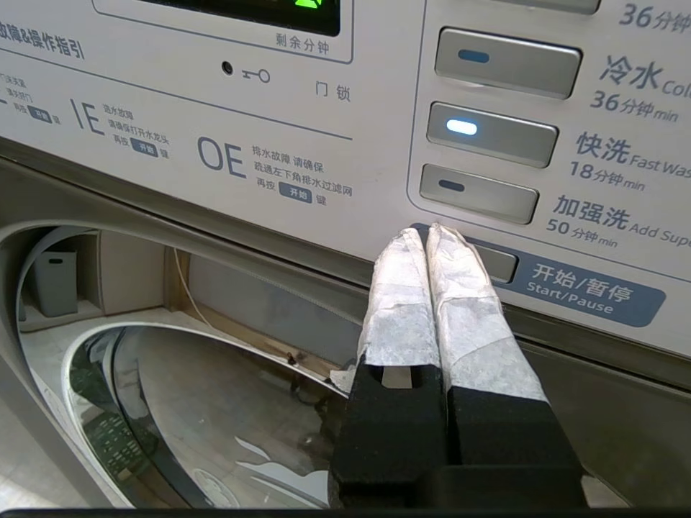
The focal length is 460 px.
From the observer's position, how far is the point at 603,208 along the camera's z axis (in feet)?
0.330

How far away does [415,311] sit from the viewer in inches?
3.75

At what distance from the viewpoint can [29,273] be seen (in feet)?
1.005

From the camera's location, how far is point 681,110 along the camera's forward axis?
0.083 m

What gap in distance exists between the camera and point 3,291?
1.064 ft

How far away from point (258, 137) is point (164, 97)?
0.033m

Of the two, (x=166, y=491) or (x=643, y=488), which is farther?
(x=166, y=491)

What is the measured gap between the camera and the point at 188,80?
0.133 m

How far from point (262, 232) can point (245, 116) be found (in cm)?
4.2

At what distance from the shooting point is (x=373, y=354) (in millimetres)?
87

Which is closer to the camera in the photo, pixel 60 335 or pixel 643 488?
pixel 643 488

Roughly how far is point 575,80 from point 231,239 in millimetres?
122

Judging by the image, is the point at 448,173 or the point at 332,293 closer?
the point at 448,173

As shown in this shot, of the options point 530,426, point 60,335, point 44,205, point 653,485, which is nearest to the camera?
point 530,426

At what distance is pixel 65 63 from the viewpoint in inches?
6.00

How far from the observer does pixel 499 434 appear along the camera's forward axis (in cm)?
7.2

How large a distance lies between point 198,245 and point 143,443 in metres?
0.387

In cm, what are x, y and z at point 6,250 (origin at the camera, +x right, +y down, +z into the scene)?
(-19.7, -0.5, 28.6)

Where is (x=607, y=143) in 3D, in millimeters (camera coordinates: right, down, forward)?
(55, -24, 92)

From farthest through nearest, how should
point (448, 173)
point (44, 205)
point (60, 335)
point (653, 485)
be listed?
point (60, 335)
point (44, 205)
point (653, 485)
point (448, 173)

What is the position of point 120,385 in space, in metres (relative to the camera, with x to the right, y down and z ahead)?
(-0.205, 0.116, 0.441)

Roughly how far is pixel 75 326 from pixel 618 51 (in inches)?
14.33

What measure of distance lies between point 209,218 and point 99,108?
48mm
